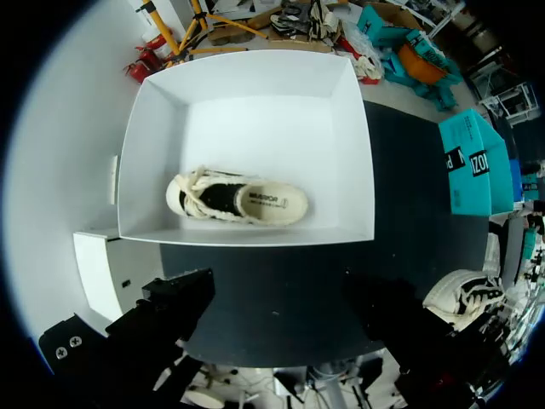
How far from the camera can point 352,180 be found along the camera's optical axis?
26.5cm

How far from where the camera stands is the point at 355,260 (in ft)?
1.14

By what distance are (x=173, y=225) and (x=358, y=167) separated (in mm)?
367

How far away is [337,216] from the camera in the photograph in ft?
1.12

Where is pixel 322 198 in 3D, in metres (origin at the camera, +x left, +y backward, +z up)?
(-0.087, -0.342, 0.022)

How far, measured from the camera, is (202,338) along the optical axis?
1.133 ft

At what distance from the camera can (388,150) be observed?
345 millimetres

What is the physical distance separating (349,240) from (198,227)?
28.0 centimetres

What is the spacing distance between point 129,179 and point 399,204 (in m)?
0.55

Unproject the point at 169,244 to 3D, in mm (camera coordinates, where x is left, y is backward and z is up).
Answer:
(239, -340, -76)

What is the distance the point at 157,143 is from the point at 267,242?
0.31 meters

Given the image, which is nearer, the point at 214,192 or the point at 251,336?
the point at 214,192

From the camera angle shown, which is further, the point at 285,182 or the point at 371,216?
the point at 285,182

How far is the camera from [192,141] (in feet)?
1.11

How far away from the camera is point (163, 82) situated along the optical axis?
0.768ft

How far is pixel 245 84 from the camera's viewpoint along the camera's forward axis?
29.7 centimetres

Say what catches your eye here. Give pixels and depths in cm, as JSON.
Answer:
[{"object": "white shoebox", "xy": [248, 95], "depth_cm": 33.3}]

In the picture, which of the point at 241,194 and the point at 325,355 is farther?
the point at 325,355
